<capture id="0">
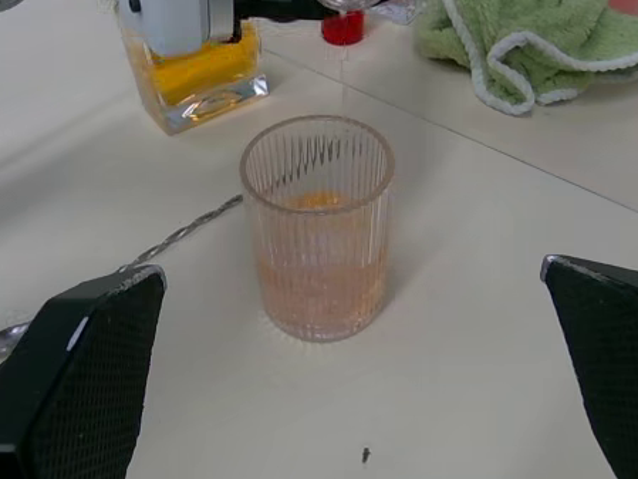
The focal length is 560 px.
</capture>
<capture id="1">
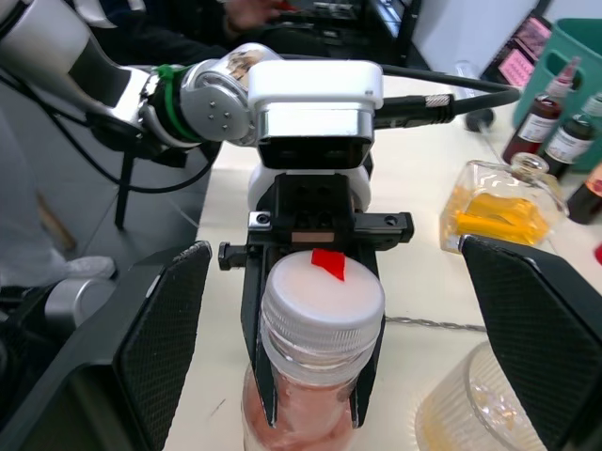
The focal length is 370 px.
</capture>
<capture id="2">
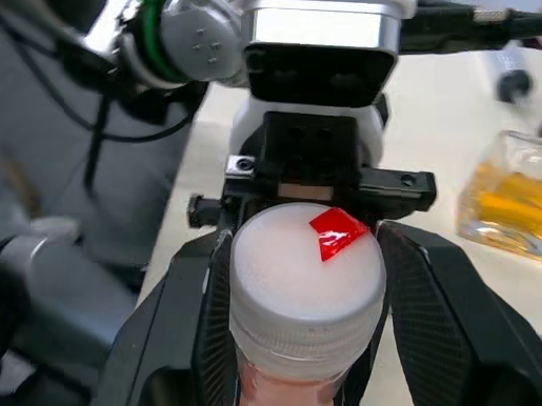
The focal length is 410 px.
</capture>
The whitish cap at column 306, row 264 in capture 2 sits 10 cm from the camera.
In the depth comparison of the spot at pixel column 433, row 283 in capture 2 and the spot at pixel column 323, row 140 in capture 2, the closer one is the spot at pixel column 433, row 283 in capture 2.
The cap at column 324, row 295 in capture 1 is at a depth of 10 cm.
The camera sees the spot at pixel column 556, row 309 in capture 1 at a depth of 7 cm.
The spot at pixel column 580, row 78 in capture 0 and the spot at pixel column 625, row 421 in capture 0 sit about 39 cm from each other.
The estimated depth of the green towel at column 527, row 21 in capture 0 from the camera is 40 cm.
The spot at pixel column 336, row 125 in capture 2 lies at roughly 14 cm from the camera.
